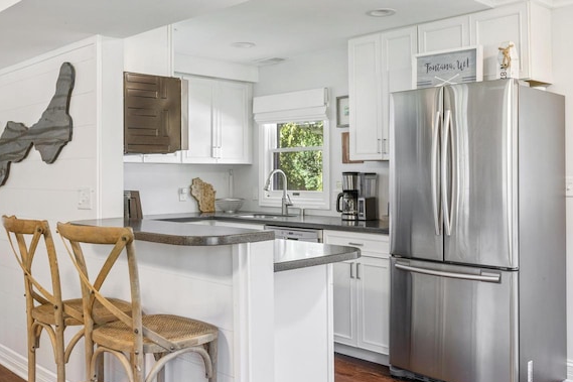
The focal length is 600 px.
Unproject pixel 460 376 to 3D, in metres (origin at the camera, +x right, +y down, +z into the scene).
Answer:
(0.98, 1.04, 3.39)

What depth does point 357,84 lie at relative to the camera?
174 inches

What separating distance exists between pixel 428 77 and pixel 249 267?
2238 millimetres

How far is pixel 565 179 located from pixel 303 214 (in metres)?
2.20

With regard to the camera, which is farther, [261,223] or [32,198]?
[261,223]

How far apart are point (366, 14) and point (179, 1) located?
163cm

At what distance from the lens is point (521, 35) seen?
3566mm

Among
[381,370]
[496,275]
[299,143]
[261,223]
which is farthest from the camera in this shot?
[299,143]

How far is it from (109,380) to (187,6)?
5.99 ft

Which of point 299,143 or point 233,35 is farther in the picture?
point 299,143

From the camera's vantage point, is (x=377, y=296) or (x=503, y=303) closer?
(x=503, y=303)

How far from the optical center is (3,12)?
2787 mm

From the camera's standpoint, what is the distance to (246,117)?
5727 millimetres

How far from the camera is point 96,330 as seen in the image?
2.19 metres

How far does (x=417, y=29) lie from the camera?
404cm

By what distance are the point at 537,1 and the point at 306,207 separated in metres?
2.49

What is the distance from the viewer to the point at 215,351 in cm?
220

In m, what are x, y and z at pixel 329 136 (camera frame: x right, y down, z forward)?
(0.36, -0.46, 5.07)

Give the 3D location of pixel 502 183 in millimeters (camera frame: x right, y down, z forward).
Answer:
(1140, -37, 3201)

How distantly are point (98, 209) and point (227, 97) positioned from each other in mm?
2668

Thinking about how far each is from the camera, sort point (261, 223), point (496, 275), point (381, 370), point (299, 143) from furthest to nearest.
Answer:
point (299, 143) > point (261, 223) > point (381, 370) > point (496, 275)

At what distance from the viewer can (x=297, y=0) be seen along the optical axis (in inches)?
143

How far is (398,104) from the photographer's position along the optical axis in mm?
3653
